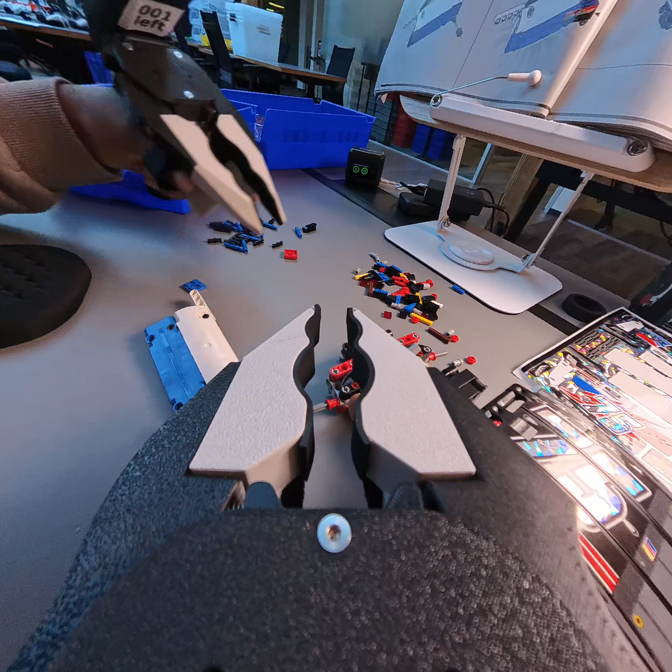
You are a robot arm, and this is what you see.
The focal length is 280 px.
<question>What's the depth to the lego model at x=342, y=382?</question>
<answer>I'd estimate 7.5 inches.</answer>
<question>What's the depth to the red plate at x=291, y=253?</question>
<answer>I'd estimate 13.6 inches.</answer>
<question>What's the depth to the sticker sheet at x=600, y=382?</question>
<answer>I'd estimate 9.8 inches.</answer>
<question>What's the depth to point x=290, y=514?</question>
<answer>I'd estimate 2.1 inches.</answer>
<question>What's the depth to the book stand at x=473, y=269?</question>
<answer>I'd estimate 15.2 inches.</answer>
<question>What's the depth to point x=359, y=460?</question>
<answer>I'd estimate 3.1 inches.</answer>
